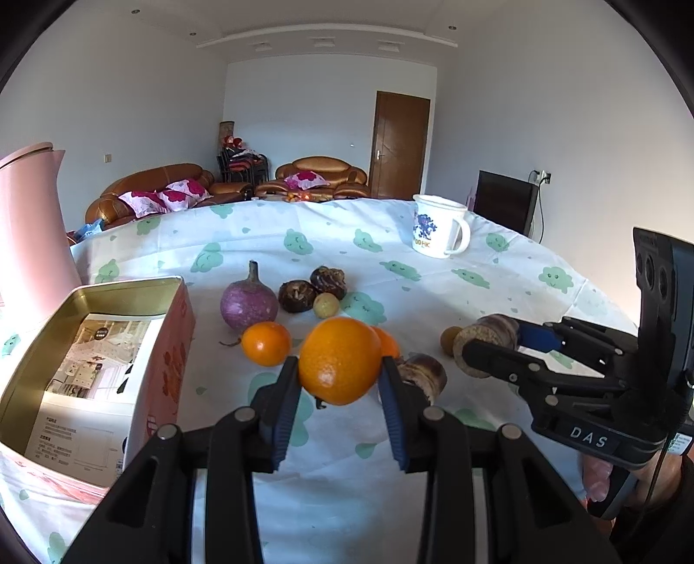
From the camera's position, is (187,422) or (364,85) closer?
(187,422)

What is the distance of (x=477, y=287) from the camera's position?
0.350m

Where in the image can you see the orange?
(337,360)

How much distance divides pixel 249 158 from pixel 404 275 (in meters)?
3.997

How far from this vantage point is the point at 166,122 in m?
2.274

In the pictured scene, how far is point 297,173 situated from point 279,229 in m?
3.343

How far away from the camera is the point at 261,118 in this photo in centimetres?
353.5

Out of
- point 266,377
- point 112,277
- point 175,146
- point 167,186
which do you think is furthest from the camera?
point 175,146

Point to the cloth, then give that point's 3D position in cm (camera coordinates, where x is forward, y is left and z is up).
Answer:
(434,277), at (36.0, -13.5, 2.7)

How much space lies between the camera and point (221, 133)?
3.588m

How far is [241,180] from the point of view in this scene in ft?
11.590

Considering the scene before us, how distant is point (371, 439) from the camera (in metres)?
0.148

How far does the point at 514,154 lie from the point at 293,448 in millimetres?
2340

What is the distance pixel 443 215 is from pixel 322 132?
4132 millimetres

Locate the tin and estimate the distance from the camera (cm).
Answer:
(174, 348), 16.6 cm

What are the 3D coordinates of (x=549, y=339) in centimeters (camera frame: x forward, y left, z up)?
(13.9, -14.4, -3.0)

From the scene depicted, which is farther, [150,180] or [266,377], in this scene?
[150,180]

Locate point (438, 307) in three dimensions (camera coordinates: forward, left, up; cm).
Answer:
(29.0, -11.3, -1.3)

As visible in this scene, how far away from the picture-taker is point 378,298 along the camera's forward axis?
299 mm

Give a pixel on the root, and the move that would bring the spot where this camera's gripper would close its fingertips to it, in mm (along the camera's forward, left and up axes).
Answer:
(248, 304), offset (76, 74, 28)

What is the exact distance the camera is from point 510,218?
136.3 cm
